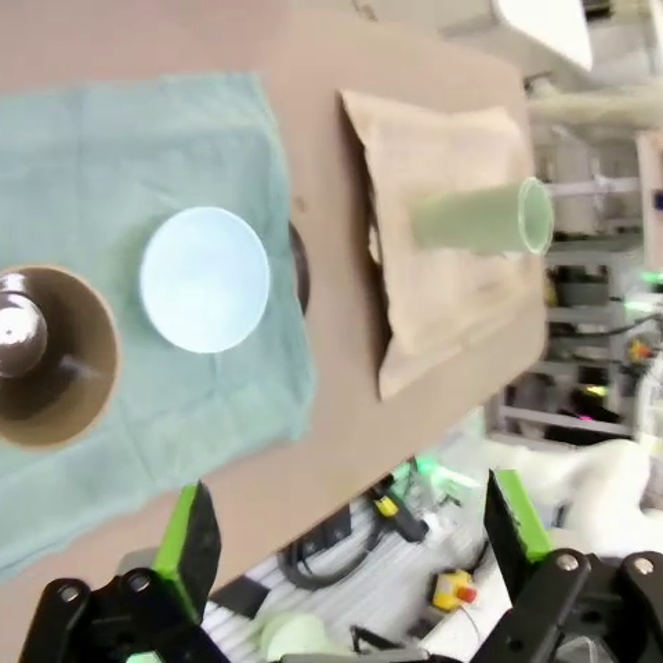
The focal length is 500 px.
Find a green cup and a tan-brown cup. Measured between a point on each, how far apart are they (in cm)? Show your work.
Green cup: pixel (508, 217), depth ≈ 53.0 cm
Tan-brown cup: pixel (39, 351), depth ≈ 31.1 cm
Gap across the image ≈ 41.8 cm
Depth gap = 53.0 − 31.1 = 21.9 cm
Straight-line distance = √(gap across the image² + depth gap²) = √(41.8² + 21.9²) = 47.2 cm
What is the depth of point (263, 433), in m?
0.464
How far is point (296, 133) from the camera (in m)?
0.488
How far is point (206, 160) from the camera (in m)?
0.400
